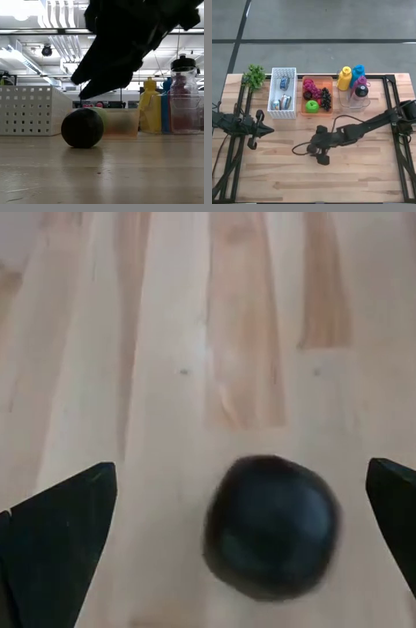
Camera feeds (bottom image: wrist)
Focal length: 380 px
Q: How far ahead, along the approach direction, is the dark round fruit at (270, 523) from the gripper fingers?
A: Roughly 1.9 centimeters.
